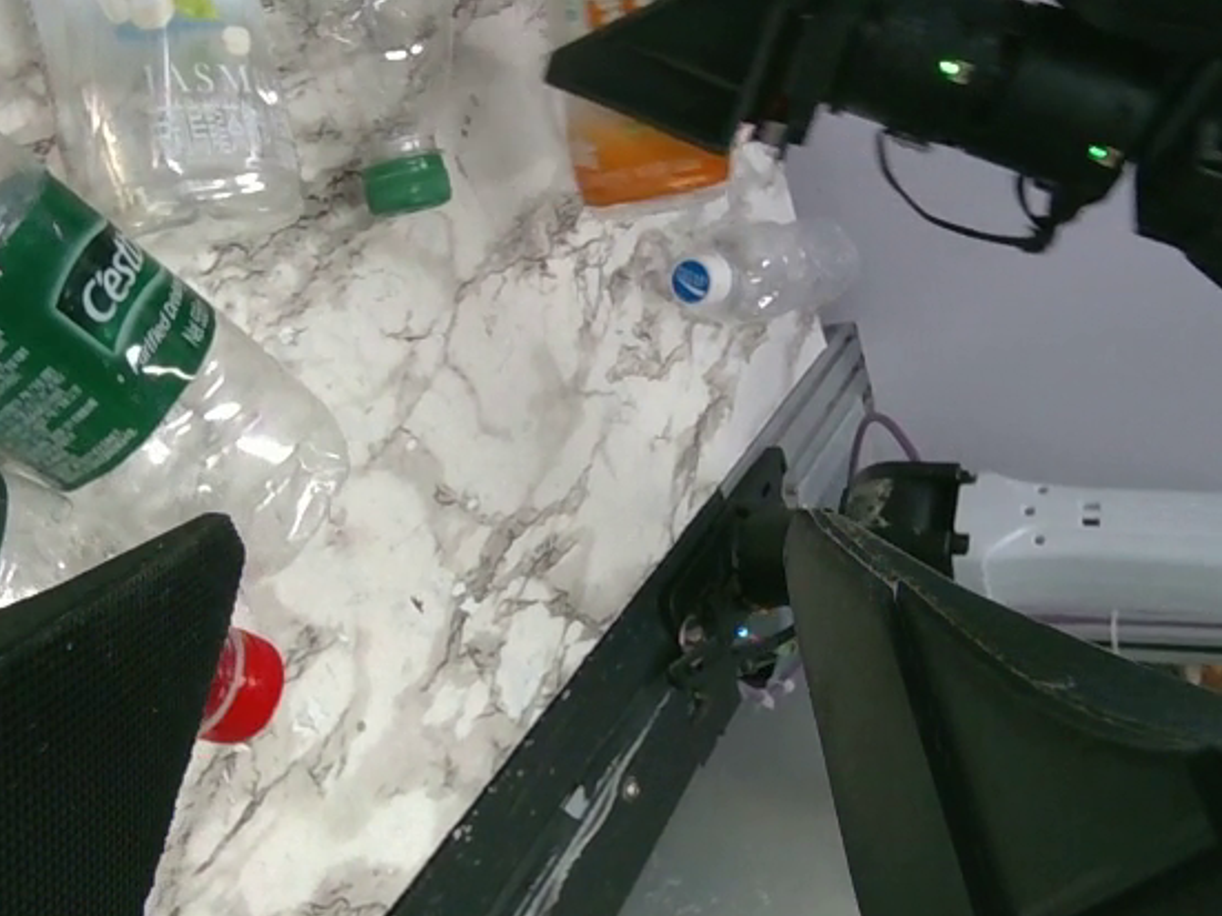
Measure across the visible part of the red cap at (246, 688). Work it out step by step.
Physical span ≈ 2.9 cm
Edges: (231, 741), (261, 639)
Span in the image = √((261 - 231)² + (741 - 639)²) = 106 px
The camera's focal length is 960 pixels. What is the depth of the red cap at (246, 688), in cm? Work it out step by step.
Distance = focal length × physical span / span in the image = 960 × 2.9 / 106 = 26.3 cm
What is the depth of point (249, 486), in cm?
26.6
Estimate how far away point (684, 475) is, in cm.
59.2
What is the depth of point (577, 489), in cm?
49.7
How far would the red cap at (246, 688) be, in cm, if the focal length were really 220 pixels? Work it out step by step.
Distance = focal length × physical span / span in the image = 220 × 2.9 / 106 = 6.0 cm
